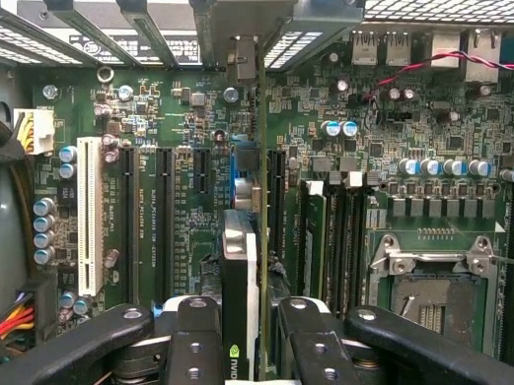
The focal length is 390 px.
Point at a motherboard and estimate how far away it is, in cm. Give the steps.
Location: (390, 185)
Opposite edges: (36, 175), (510, 203)
Span in pixels = √((510 − 36)² + (203 − 175)²) = 475 px
Physical span ≈ 27.3 cm
Distance from the camera = focal length × physical span ÷ span in pixels = 390 × 27.3 ÷ 475 = 22.4 cm
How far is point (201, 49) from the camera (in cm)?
17.2
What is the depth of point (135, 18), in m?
0.115
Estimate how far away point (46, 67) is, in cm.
21.3
